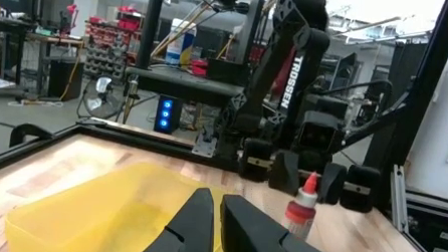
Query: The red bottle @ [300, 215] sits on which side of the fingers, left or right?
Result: right
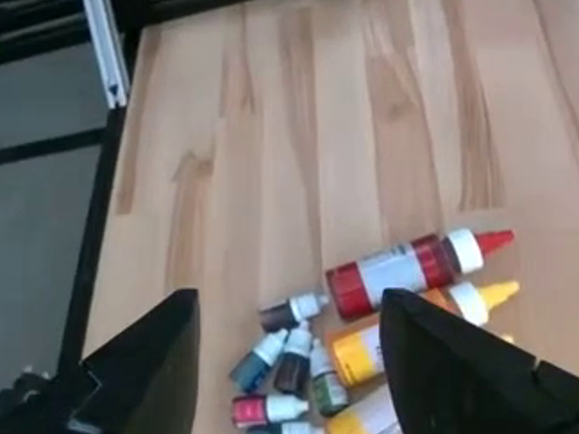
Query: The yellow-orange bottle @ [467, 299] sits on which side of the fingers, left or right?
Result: right
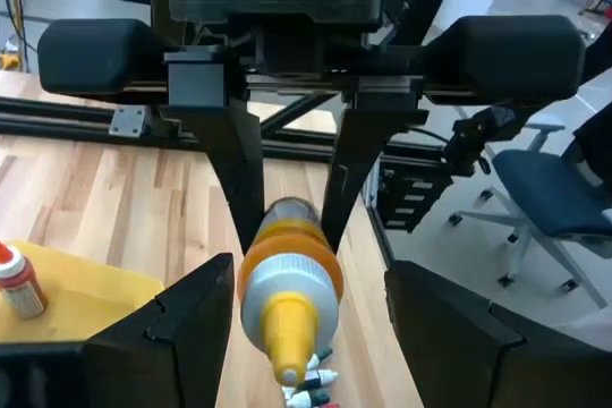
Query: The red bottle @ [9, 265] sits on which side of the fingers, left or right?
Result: left
